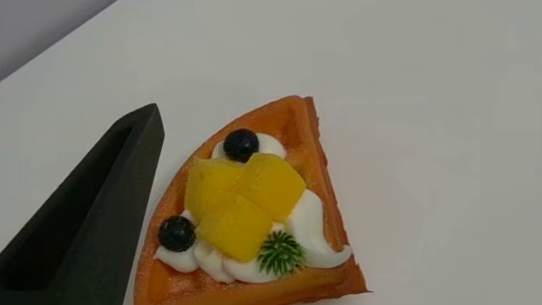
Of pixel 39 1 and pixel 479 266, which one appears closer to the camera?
pixel 479 266

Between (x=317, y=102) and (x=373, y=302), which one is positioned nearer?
(x=373, y=302)

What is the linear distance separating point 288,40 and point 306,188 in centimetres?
11.6

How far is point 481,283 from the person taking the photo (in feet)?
0.73

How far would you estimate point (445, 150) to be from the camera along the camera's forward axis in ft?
0.83

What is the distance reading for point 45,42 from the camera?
11.82 inches

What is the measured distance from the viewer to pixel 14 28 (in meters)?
0.28

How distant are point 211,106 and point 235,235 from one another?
105mm

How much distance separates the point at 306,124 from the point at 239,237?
5.9 cm

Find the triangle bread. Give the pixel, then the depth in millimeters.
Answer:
(249, 228), 186 millimeters

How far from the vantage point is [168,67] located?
0.29 meters

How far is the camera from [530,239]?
0.23m

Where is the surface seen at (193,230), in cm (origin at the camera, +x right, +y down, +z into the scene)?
(-2.7, 2.8, 19.5)

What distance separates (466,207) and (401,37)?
0.10 m

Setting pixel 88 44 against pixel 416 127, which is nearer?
pixel 416 127

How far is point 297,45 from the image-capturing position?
0.29 m

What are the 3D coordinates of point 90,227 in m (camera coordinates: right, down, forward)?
(-0.027, 0.011, 0.085)

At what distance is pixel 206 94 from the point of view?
27.8 centimetres
